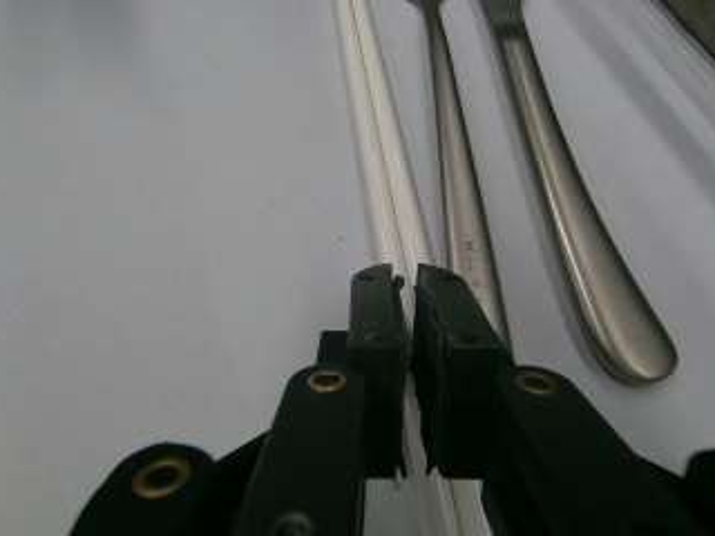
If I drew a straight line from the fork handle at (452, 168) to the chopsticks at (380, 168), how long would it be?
Approximately 2.0 centimetres.
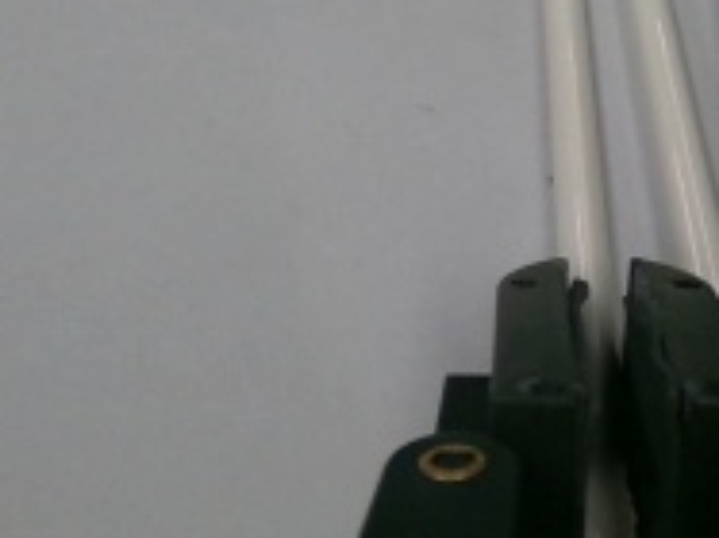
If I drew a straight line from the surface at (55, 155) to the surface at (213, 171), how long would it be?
Approximately 2.4 centimetres.
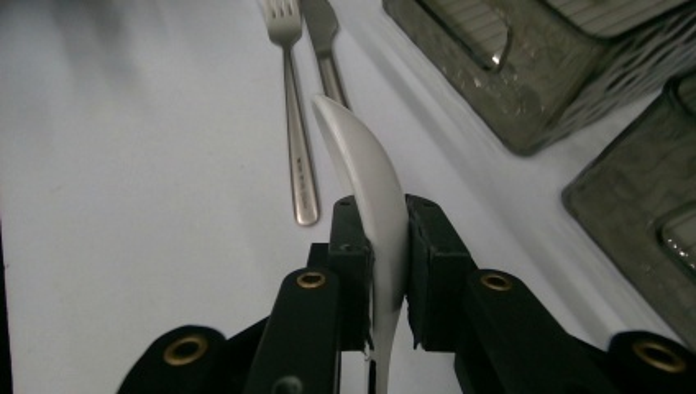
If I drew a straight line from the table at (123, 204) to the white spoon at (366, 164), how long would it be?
Approximately 16.6 centimetres.
